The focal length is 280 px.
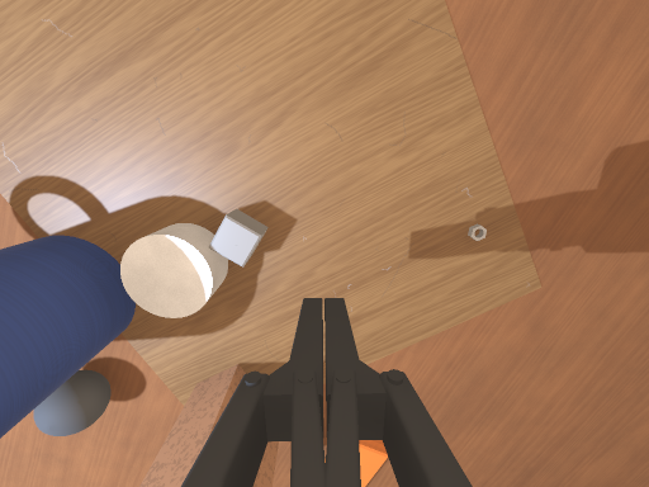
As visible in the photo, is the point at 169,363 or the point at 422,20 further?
the point at 169,363

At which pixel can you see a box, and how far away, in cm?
(198, 430), 17.5 cm

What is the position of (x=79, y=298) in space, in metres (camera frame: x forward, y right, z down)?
(0.163, -0.142, 0.032)

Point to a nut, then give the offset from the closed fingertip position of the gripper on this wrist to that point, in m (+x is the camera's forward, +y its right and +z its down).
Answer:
[481,233], offset (0.060, 0.108, -0.040)

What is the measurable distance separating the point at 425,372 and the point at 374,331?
0.059 m

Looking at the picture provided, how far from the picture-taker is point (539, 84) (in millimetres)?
170

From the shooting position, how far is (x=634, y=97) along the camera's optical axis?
0.567 ft

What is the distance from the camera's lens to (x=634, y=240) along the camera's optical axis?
19.9 cm

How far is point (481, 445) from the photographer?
254mm

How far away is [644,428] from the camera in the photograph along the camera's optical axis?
0.820 feet

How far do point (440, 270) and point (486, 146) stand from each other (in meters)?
0.087

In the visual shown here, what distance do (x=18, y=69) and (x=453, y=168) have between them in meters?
0.269

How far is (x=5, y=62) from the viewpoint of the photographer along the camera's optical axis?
6.45 inches

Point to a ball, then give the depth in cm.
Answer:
(74, 405), 19.4 cm

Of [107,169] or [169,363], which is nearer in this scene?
[107,169]

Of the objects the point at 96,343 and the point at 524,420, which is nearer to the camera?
the point at 96,343

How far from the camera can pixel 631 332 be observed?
0.727 ft

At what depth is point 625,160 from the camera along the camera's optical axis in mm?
184

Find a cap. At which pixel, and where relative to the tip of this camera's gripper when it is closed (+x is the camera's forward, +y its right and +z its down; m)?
(173,270), offset (0.035, -0.091, -0.018)

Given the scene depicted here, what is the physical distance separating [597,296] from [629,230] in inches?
2.04

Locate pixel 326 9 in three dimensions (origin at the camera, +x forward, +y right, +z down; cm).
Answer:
(15.8, 0.1, -13.1)

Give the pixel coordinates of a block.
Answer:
(237, 237)
